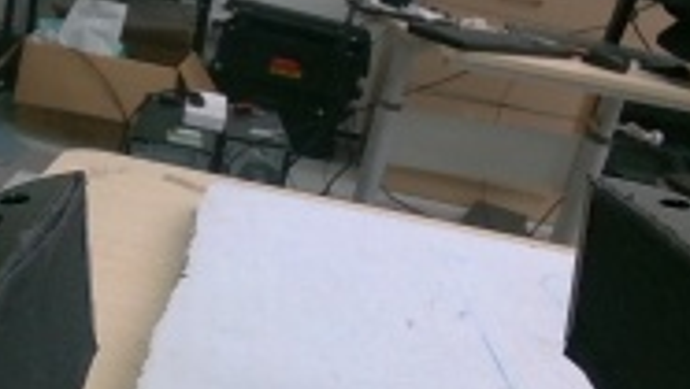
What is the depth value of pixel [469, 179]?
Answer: 2.85 meters.
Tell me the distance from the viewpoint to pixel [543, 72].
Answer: 1.57 meters.
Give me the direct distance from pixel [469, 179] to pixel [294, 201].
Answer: 2.43 meters.
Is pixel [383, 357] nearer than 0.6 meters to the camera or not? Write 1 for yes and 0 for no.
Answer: 1
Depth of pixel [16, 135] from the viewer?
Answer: 2.48 meters.
